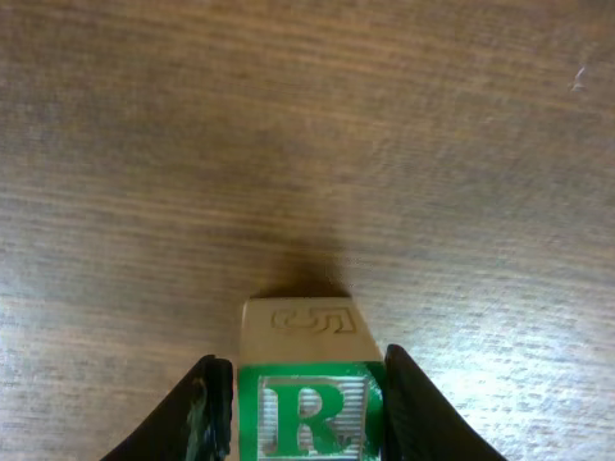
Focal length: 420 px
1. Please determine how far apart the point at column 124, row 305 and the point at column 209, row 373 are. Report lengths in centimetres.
around 4.2 centimetres
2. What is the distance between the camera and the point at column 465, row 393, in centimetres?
around 12.6 centimetres
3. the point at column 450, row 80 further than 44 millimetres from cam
yes
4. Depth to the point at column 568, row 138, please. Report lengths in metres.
around 0.110 metres
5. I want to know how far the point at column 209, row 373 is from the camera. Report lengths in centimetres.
around 8.1 centimetres
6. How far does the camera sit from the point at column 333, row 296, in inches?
around 4.5 inches
